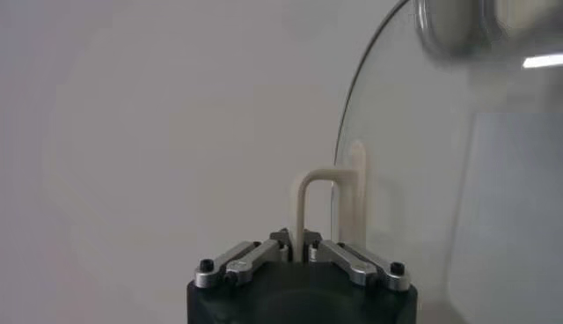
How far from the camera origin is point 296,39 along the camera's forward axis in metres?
0.520

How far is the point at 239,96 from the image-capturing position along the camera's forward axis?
1.797 ft

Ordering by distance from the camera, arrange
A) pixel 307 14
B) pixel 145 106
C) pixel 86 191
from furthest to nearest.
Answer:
pixel 86 191
pixel 145 106
pixel 307 14

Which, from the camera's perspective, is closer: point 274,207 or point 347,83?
point 347,83

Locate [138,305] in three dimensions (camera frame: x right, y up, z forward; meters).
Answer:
(-0.334, -0.328, 0.664)

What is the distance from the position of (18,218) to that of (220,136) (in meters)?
0.498

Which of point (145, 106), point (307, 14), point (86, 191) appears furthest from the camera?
point (86, 191)

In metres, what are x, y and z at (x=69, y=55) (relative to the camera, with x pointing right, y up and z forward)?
(-0.406, 0.206, 0.545)

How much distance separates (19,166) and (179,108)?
0.377 m

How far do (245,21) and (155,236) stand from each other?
0.473 metres

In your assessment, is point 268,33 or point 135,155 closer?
point 268,33

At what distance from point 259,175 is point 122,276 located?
0.398 metres

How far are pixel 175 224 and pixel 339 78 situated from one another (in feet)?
1.456

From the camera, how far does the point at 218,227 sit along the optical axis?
1.998 feet

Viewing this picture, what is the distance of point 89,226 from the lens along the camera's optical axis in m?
0.628

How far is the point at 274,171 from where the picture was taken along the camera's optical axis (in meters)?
0.575

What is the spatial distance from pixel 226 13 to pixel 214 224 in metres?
0.410

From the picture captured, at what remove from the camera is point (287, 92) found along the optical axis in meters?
0.541

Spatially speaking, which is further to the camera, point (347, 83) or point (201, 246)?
point (201, 246)

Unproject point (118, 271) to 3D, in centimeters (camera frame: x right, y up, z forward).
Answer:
(-37.2, -24.4, 64.8)

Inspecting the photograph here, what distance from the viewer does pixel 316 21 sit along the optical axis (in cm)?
51.1

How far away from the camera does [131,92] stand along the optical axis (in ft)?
1.827

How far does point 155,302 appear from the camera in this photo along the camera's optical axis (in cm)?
65.9
